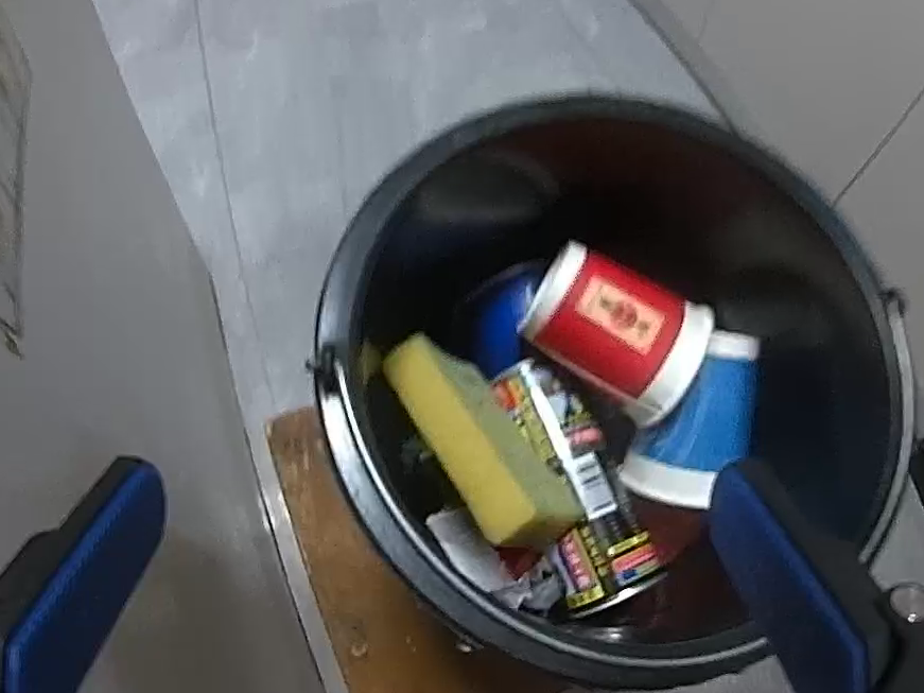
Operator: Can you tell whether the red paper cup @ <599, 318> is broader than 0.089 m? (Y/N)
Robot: N
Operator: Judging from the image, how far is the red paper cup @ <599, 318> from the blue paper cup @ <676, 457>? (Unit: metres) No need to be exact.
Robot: That's roughly 0.08 m.
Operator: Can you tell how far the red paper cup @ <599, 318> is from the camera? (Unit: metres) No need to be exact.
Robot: About 0.30 m from the camera.
